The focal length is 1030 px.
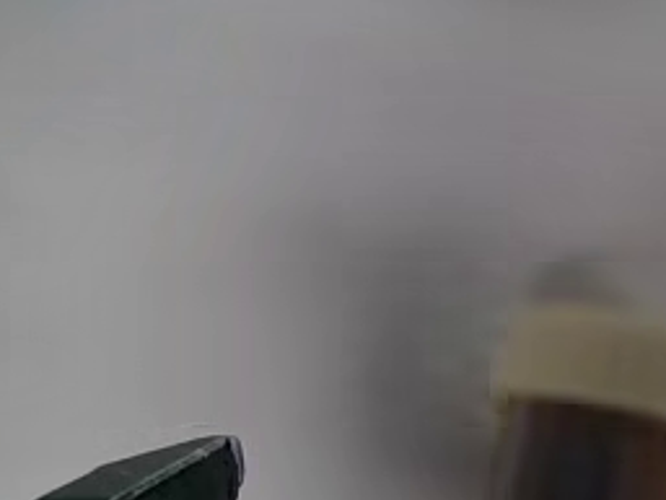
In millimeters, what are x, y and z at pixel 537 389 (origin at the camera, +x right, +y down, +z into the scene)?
(27, 18, 133)

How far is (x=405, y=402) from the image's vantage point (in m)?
0.15

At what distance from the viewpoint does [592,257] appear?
0.16 meters

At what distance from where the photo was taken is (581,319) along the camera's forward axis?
135 mm

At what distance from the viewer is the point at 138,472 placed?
0.279 feet

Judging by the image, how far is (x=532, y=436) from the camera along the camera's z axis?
0.435 feet

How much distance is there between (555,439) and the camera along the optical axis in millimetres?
130

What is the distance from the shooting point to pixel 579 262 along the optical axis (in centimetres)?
15.8

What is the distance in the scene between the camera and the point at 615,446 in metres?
0.13

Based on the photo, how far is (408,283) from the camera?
0.535ft
